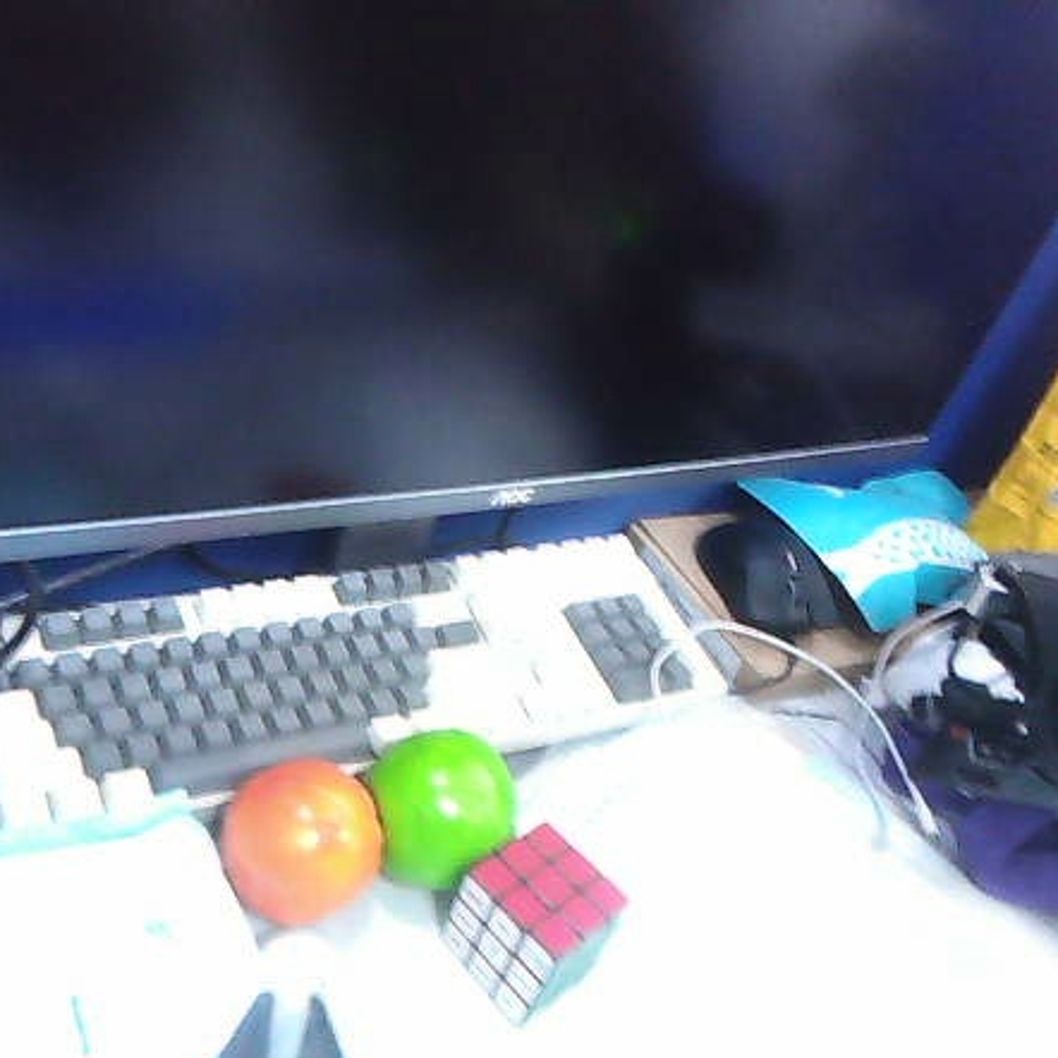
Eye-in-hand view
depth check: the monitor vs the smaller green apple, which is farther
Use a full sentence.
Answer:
Between the monitor and the smaller green apple, the object deeper in the scene is the smaller green apple.
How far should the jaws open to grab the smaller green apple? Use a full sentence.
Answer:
The width of the smaller green apple is 6.6 cm.
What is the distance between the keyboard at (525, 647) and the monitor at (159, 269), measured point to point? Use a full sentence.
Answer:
Measured point to point, the keyboard at (525, 647) and the monitor at (159, 269) are 35.7 cm apart.
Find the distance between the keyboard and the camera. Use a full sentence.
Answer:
The keyboard is at a depth of 66.0 cm.
